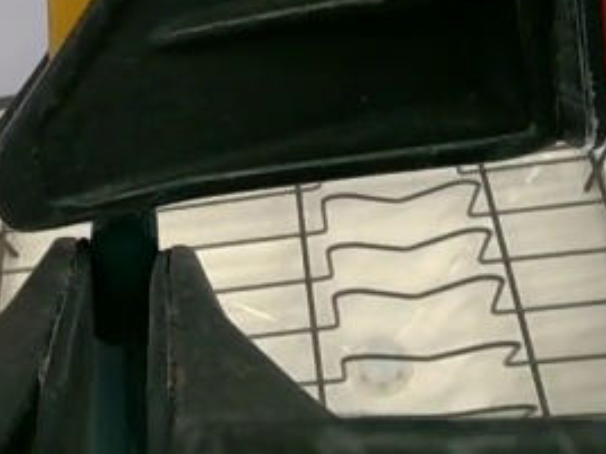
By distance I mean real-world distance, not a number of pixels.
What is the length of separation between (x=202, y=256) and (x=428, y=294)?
0.439ft

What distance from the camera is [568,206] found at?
0.530 metres

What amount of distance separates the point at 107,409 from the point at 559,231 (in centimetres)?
43.0

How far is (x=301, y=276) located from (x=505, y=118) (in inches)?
16.22

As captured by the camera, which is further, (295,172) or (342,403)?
(342,403)

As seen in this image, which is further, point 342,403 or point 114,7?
point 342,403

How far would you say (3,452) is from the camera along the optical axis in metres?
0.061

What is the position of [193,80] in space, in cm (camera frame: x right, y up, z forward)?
(-1.4, 1.9, 11.1)

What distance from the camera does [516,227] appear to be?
1.734 feet

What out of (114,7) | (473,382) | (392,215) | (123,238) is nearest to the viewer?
(114,7)

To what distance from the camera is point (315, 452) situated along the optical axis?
1.33 inches

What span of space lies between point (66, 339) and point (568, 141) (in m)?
0.069

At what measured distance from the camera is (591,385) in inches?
18.79

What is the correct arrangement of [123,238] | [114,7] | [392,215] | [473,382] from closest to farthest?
[114,7] → [123,238] → [473,382] → [392,215]

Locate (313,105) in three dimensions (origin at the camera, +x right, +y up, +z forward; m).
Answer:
(0.001, 0.016, 0.114)

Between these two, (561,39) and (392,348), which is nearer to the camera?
(561,39)

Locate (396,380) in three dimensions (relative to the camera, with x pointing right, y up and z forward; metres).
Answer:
(0.049, -0.082, 0.499)

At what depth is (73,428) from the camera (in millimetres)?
88

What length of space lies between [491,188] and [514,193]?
13 millimetres

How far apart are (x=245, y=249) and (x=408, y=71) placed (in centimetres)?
42.9

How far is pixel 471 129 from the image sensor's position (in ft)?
0.385

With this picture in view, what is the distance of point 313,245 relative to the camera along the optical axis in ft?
1.763

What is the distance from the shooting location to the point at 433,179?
0.560 meters
